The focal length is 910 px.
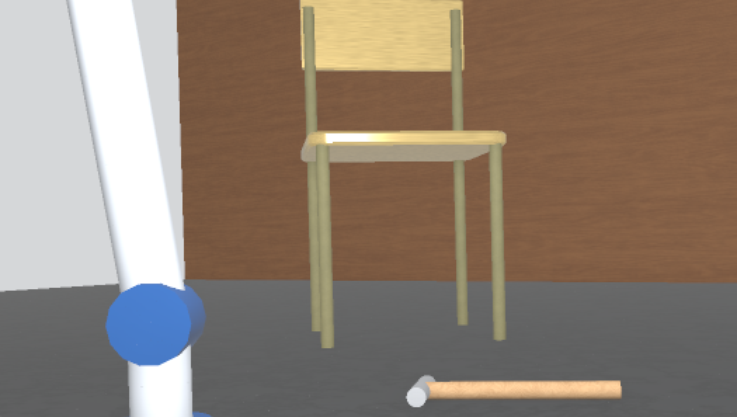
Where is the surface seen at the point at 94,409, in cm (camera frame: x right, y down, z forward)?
(-38.1, 28.0, 128.7)

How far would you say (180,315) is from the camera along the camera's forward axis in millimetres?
957

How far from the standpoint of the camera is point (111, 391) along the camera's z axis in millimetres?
1448

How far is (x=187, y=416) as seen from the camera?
986 millimetres

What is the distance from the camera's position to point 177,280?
3.255 feet

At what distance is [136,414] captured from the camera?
3.191 ft

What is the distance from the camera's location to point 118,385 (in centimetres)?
150.5

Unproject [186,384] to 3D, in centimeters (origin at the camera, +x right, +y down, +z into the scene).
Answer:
(-19.6, 18.9, 98.7)

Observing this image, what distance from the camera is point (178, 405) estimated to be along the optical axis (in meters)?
0.978

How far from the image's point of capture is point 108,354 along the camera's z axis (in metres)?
1.950

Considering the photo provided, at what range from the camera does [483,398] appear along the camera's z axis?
1.240m

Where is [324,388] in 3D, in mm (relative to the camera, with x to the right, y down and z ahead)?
(-67, 277, 1401)
